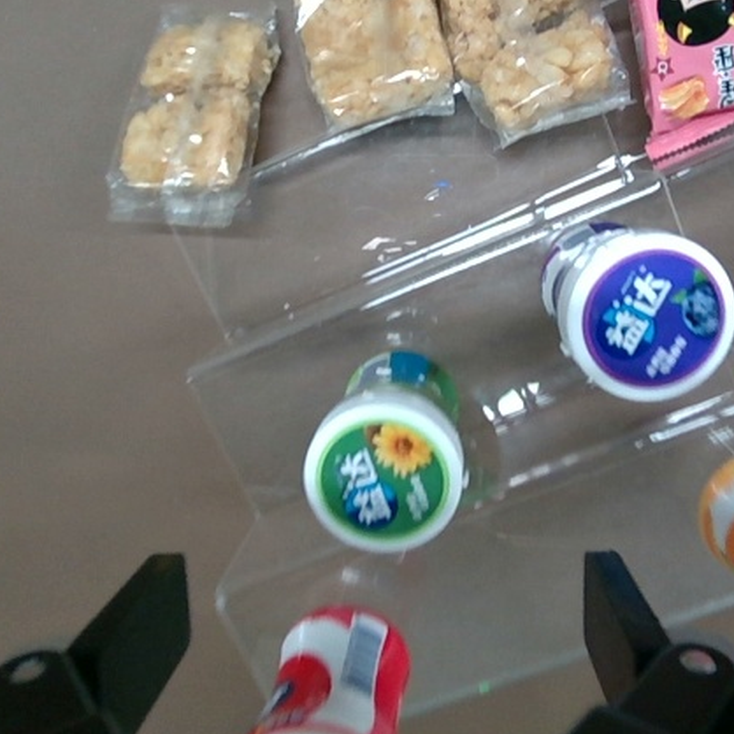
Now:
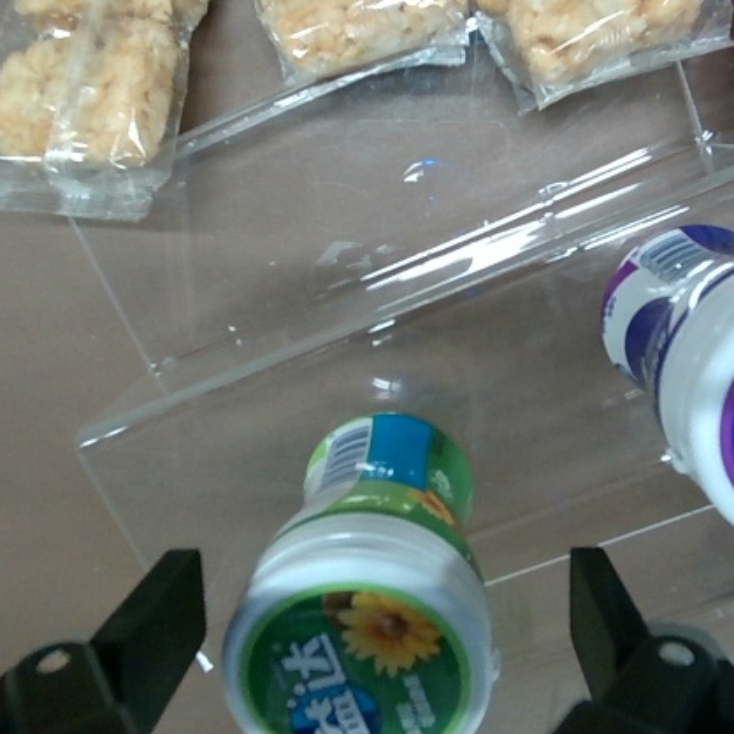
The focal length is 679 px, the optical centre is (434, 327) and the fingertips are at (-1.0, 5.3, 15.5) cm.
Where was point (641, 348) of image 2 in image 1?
[555, 294]
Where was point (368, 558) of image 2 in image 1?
[390, 405]
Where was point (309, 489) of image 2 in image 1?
[348, 394]
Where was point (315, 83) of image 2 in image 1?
[347, 130]
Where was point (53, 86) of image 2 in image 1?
[167, 135]
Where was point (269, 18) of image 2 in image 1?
[317, 88]
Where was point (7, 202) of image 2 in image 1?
[133, 216]
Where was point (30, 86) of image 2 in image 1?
[151, 135]
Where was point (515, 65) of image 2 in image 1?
[486, 117]
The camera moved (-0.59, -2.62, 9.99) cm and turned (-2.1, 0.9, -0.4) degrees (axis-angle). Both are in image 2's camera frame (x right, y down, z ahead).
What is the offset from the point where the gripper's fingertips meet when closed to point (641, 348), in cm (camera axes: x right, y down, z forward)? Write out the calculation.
Match in image 1: (555, 294)
Lens distortion: small
Corrected for the turn = (555, 294) rotated by (2.1, -0.9, 0.4) degrees = (545, 270)
Shift in x = 545 - 641 = -96 px
Pixels from centre = 545 - 434 = 111 px
Depth = (focal length * move right - pixels from centre * move ahead) / shift = (679 * (-0.59) - 111 * 9.99) / (-96) = (-400.61 - 1108.89) / (-96) = -1509.5 / (-96) = 15.7 cm
Right of the camera = (x - centre x) * depth / focal length = (641 - 434) * 15.7 / 679 = 4.8 cm
Down from the camera = (y - centre y) * depth / focal length = (348 - 327) * 15.7 / 679 = 0.5 cm
Offset = (right, down, depth) - fingertips = (4.8, 0.5, 15.7) - (-1.0, 5.3, 15.5) = (5.8, -4.8, 0.2) cm
Between the fingers? no
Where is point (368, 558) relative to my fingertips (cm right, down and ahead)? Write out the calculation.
Match in image 1: (390, 405)
Lens distortion: small
Corrected for the turn = (390, 405) rotated by (2.1, -0.9, 0.4) degrees = (379, 380)
Shift in y = 380 - 558 = -178 px
Pixels from centre = 380 - 327 = 53 px
Depth = (focal length * move down - pixels from centre * move ahead) / shift = (679 * (-2.62) - 53 * 9.99) / (-178) = (-1778.98 - 529.47) / (-178) = -2308.45 / (-178) = 13.0 cm
Right of the camera = (x - centre x) * depth / focal length = (368 - 434) * 13.0 / 679 = -1.3 cm
Down from the camera = (y - centre y) * depth / focal length = (558 - 327) * 13.0 / 679 = 4.4 cm
Offset = (right, down, depth) - fingertips = (-1.3, 4.4, 13.0) - (-1.0, 5.3, 15.5) = (-0.3, -0.9, -2.5) cm
Between the fingers? maybe
